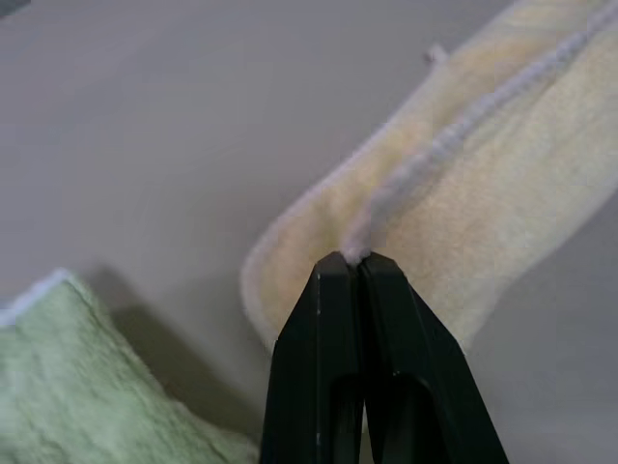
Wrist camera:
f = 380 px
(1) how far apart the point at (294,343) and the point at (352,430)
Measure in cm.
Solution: ~1.7 centimeters
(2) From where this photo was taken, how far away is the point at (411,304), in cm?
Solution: Maybe 7.1 centimeters.
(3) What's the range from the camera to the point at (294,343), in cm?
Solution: It's about 6.7 centimeters away.
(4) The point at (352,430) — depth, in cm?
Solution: The point at (352,430) sits about 6.4 centimeters away.
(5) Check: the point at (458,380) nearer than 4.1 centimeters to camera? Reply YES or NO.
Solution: NO
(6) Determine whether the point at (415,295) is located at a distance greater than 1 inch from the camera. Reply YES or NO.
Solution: YES
